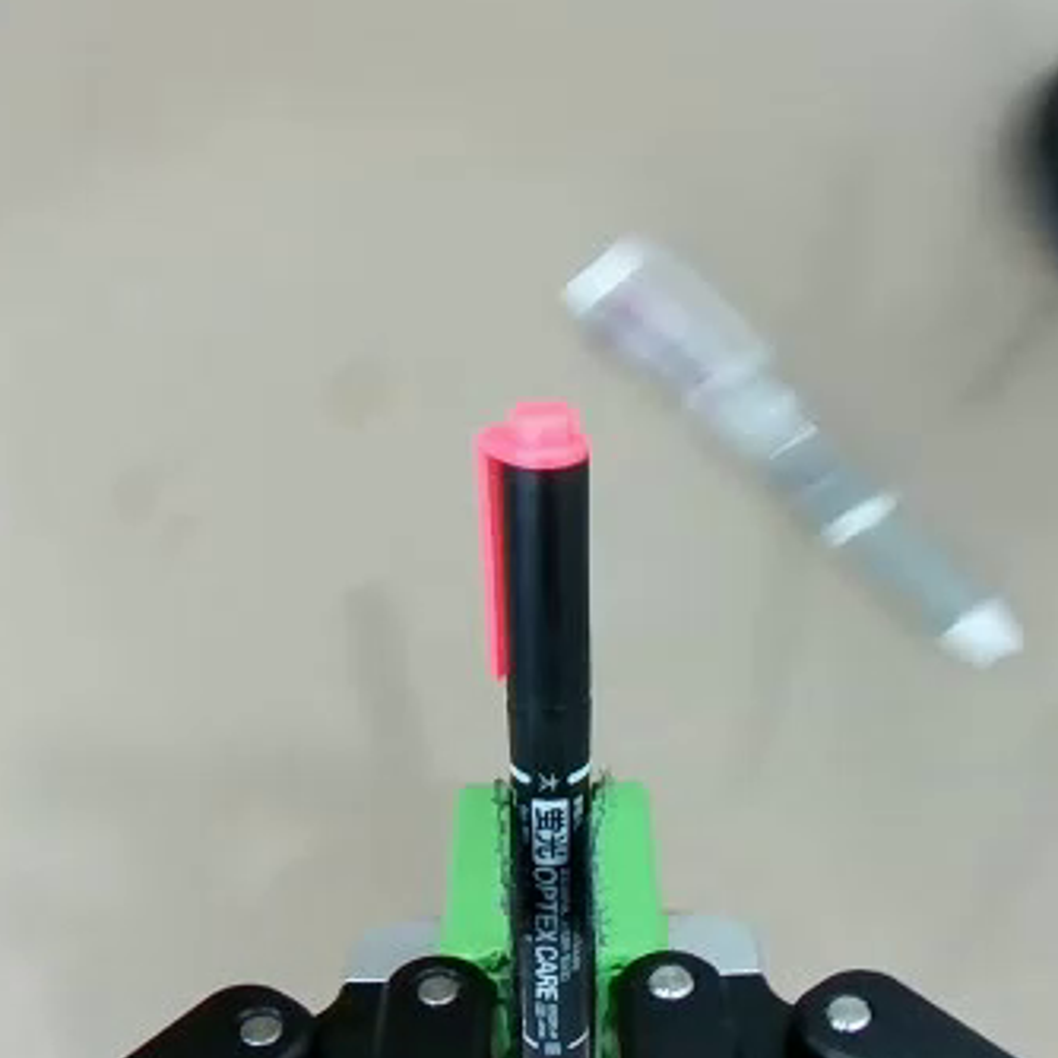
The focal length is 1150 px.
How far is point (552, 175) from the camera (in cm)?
27.5
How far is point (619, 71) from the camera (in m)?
0.278
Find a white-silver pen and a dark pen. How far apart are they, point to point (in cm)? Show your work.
White-silver pen: at (638, 299), depth ≈ 27.2 cm
Dark pen: at (549, 1024), depth ≈ 13.5 cm
Gap in the image plane ≈ 12.3 cm
Depth gap = 27.2 - 13.5 = 13.7 cm
Straight-line distance = √(gap in the image plane² + depth gap²) = √(12.3² + 13.7²) = 18.4 cm
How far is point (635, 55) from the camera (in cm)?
27.9
